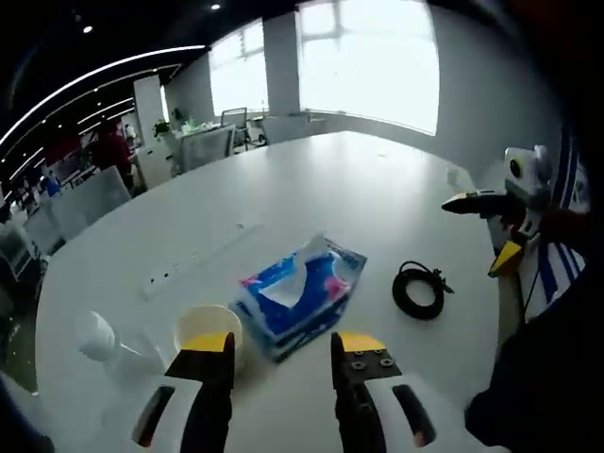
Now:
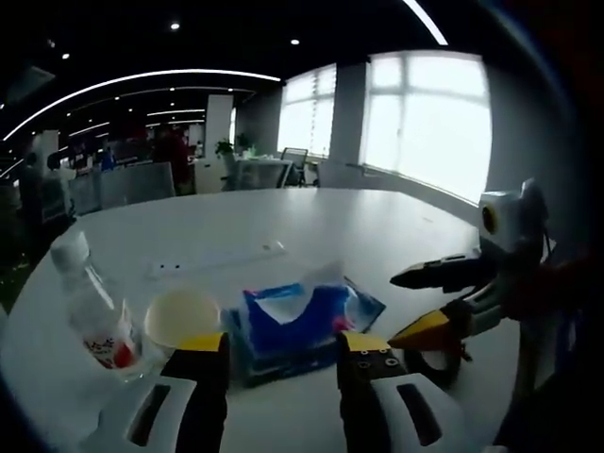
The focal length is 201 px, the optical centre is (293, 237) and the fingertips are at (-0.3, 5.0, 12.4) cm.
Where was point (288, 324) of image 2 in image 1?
[295, 304]
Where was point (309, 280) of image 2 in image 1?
[298, 256]
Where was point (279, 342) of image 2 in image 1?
[291, 320]
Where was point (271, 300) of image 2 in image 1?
[273, 287]
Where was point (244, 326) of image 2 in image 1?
[256, 315]
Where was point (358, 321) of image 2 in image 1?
[347, 278]
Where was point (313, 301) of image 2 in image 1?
[308, 275]
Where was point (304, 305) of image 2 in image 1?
[302, 283]
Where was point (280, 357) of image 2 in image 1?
[294, 331]
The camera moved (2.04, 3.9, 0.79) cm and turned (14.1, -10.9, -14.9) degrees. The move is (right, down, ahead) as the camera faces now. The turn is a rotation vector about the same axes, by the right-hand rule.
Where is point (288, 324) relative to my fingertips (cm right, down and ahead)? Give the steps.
Same point in image 1: (295, 304)
Lens distortion: too large to triangulate
Depth ≈ 19.8 cm
Right of the camera ≈ -0.6 cm
Down from the camera ≈ 9.1 cm
From the fingertips = (right, down, depth) - fingertips = (-0.6, 9.1, 19.8) - (-0.3, 5.0, 12.4) = (-0.3, 4.1, 7.4) cm
Between the fingers? no
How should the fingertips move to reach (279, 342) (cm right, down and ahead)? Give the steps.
Same point in image 1: (291, 320)
Lens distortion: too large to triangulate
Depth ≈ 19.7 cm
Right of the camera ≈ -1.5 cm
Down from the camera ≈ 11.4 cm
From the fingertips = (right, down, depth) - fingertips = (-1.5, 11.4, 19.7) - (-0.3, 5.0, 12.4) = (-1.2, 6.4, 7.3) cm
Between the fingers? no
